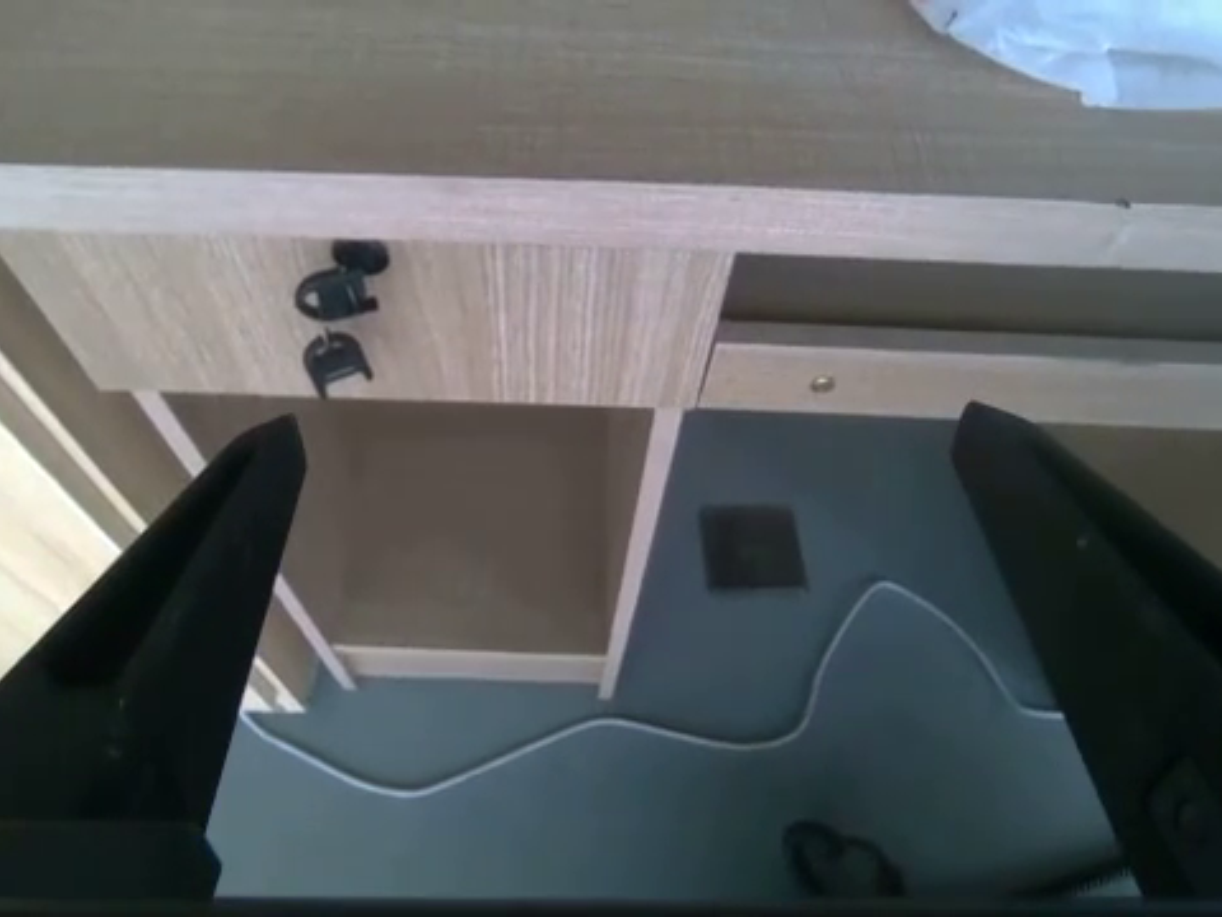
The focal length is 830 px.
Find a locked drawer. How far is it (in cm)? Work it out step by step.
Pixel: (505, 322)
Endpoints: (44, 309), (714, 330)
Size in pixels = √((714 - 44)² + (330 - 309)²) = 670 px
Actual size ≈ 29.0 cm
Depth = focal length · actual size / size in pixels = 830 · 29.0 / 670 = 35.9 cm
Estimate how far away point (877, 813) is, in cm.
87.8
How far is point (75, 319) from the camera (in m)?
0.35
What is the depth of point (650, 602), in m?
0.99
